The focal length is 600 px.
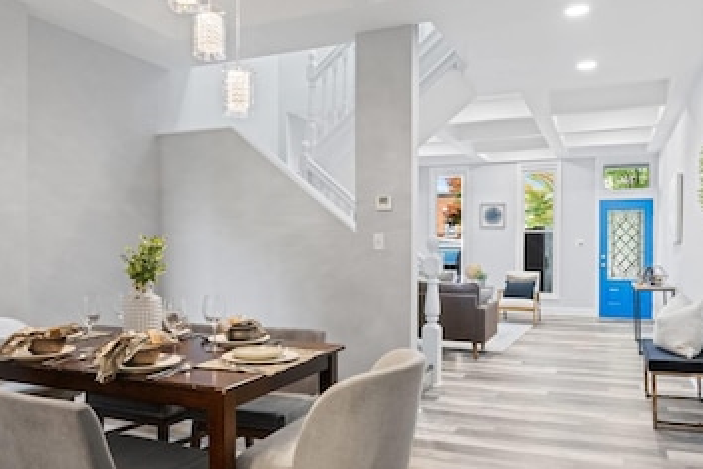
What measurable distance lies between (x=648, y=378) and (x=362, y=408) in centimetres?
403

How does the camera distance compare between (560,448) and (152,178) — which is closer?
(560,448)

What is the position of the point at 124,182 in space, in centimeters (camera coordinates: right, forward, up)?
(-184, 485, 41)

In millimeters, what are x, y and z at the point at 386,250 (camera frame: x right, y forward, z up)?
(245, 4261, -123)

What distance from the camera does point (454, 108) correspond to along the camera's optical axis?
6174 millimetres

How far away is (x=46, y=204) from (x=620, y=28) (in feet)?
14.0

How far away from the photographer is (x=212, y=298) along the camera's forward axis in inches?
108

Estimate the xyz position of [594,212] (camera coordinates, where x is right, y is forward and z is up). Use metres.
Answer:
(4.18, 10.54, 0.35)

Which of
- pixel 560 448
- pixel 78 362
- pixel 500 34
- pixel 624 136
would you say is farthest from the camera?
pixel 624 136

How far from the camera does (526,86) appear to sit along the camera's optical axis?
19.7 ft

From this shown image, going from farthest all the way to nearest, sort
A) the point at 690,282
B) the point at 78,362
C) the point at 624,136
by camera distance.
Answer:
the point at 624,136 → the point at 690,282 → the point at 78,362

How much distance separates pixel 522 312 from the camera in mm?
9954

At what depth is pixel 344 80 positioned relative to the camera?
22.8ft

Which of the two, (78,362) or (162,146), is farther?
(162,146)

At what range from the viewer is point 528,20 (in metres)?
4.25

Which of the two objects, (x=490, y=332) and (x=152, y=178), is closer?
(x=152, y=178)

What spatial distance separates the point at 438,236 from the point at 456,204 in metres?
0.69

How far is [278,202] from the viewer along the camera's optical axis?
4.68m

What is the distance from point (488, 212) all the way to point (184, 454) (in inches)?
386

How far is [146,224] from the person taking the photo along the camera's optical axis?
16.6ft

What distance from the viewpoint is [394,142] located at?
4.27m

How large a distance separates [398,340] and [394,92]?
1.73 m

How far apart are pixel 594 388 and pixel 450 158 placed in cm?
662
